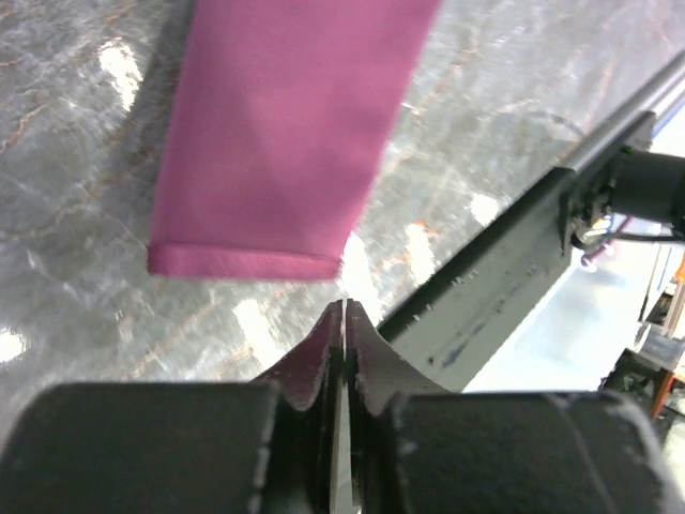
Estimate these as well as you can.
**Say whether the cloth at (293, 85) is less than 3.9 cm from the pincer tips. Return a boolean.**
False

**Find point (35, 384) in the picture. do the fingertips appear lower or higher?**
Higher

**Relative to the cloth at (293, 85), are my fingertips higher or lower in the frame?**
Lower

